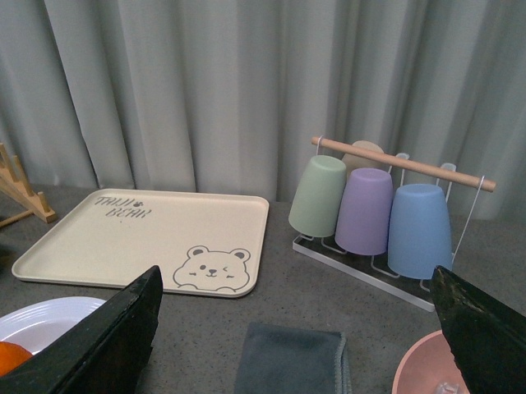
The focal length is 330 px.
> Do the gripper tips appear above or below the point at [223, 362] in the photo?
In the photo, the gripper tips are above the point at [223, 362].
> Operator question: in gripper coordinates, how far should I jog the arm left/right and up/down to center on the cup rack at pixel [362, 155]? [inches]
Move 5.3 in right and 4.4 in down.
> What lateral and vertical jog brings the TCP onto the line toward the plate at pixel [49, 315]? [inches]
I'd say 10.9 in left and 10.1 in down.
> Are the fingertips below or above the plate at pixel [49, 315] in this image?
The fingertips appear above the plate at pixel [49, 315] in the image.
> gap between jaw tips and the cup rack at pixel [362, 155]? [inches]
Approximately 16.2 in.
